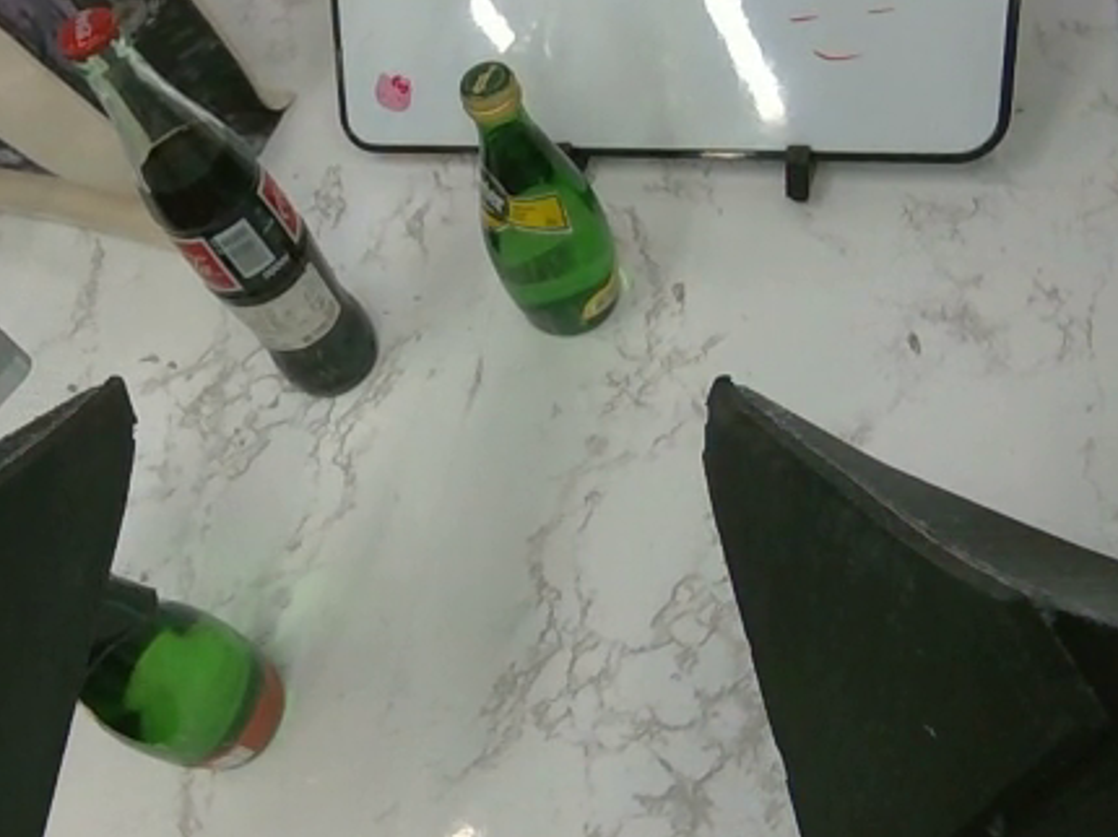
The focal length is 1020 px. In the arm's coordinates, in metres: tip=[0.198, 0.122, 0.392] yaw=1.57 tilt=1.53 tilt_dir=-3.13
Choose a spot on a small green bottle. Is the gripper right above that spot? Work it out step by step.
Small green bottle: pixel (549, 240)
Where the gripper would land: (720, 831)
Error right in the picture ≈ -0.029 m
Error up in the picture ≈ 0.264 m
Picture right, in the arm's axes = (cos(yaw), sin(yaw)) = (cos(1.57), sin(1.57)) = (0.001, 1.000)
Picture up, in the arm's axes = (-sin(yaw), cos(yaw)) = (-1.000, 0.001)
Move = error right × picture right + error up × picture up = -0.029 × (0.001, 1.000) + 0.264 × (-1.000, 0.001) = (-0.264, -0.029) m
New position = tip + move = (0.198, 0.122) + (-0.264, -0.029) = (-0.066, 0.093) m
Distance to move = √((-0.264)² + (-0.029)²) = 0.266 m
Lined up (within 0.02 m)? 0.266 ≥ 0.02, so no
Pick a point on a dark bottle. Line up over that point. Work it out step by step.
Dark bottle: pixel (227, 214)
Where the gripper would land: (720, 831)
Error right in the picture ≈ -0.171 m
Error up in the picture ≈ 0.256 m
Picture right, in the arm's axes = (cos(yaw), sin(yaw)) = (cos(1.57), sin(1.57)) = (0.001, 1.000)
Picture up, in the arm's axes = (-sin(yaw), cos(yaw)) = (-1.000, 0.001)
Move = error right × picture right + error up × picture up = -0.171 × (0.001, 1.000) + 0.256 × (-1.000, 0.001) = (-0.256, -0.171) m
New position = tip + move = (0.198, 0.122) + (-0.256, -0.171) = (-0.058, -0.049) m
Distance to move = √((-0.256)² + (-0.171)²) = 0.308 m
Lined up to begin with (within 0.02 m)? 0.308 ≥ 0.02, so no
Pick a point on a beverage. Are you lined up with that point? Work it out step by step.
Beverage: pixel (175, 682)
Where the gripper would land: (720, 831)
Error right in the picture ≈ -0.218 m
Error up in the picture ≈ 0.060 m
Picture right, in the arm's axes = (cos(yaw), sin(yaw)) = (cos(1.57), sin(1.57)) = (0.001, 1.000)
Picture up, in the arm's axes = (-sin(yaw), cos(yaw)) = (-1.000, 0.001)
Move = error right × picture right + error up × picture up = -0.218 × (0.001, 1.000) + 0.060 × (-1.000, 0.001) = (-0.060, -0.218) m
New position = tip + move = (0.198, 0.122) + (-0.060, -0.218) = (0.138, -0.096) m
Distance to move = √((-0.060)² + (-0.218)²) = 0.226 m
Lined up (within 0.02 m)? 0.226 ≥ 0.02, so no
